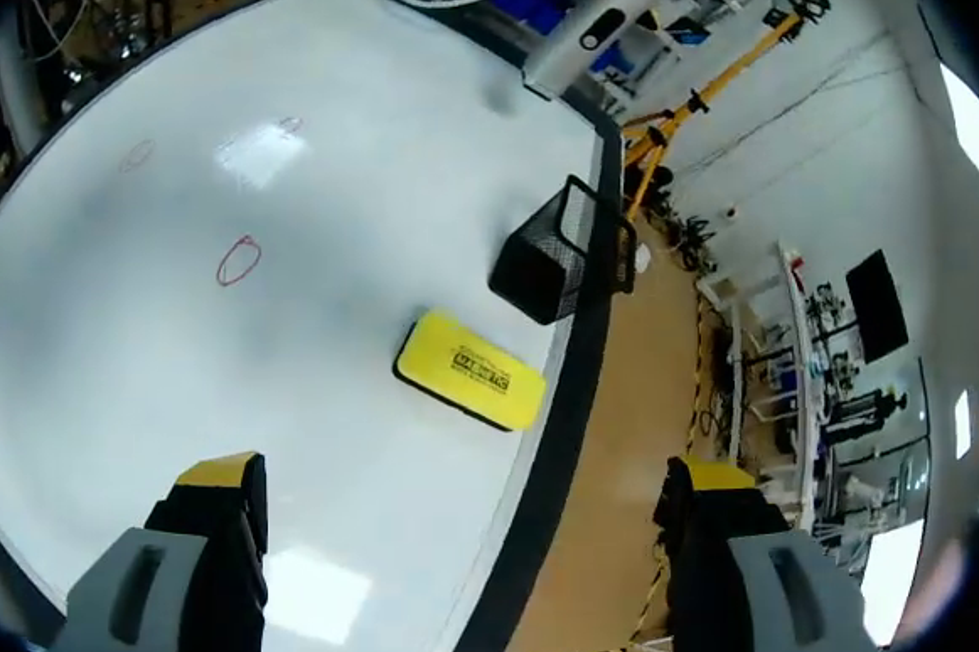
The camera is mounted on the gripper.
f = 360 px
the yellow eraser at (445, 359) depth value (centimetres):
23.8
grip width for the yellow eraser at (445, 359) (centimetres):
4.9
